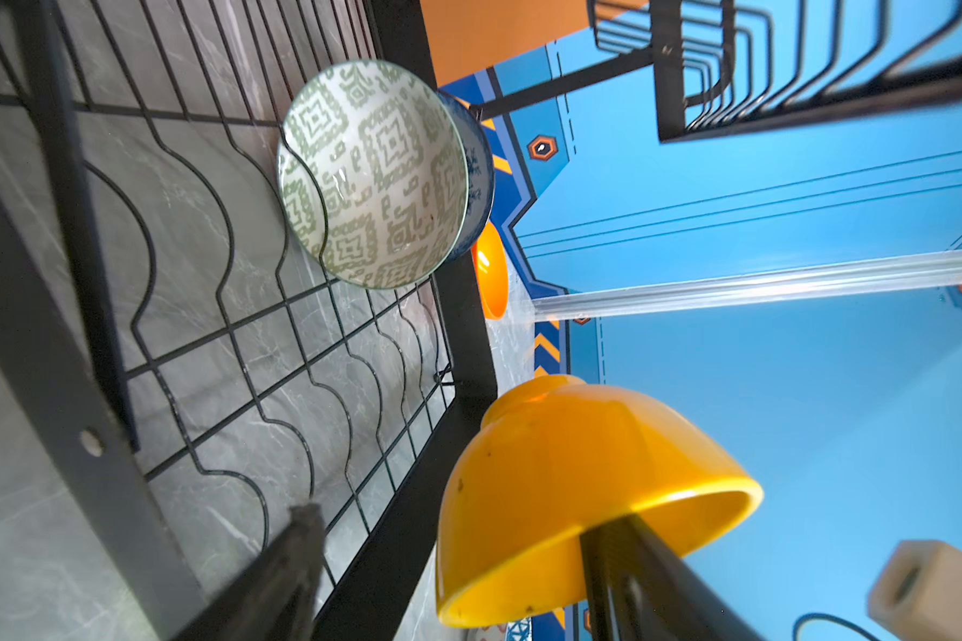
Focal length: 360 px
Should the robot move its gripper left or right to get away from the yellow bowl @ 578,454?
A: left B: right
A
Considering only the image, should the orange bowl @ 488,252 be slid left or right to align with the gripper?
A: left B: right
A
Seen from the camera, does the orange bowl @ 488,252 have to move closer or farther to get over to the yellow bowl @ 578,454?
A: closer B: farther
A
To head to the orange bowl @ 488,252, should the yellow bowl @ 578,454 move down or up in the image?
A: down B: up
B
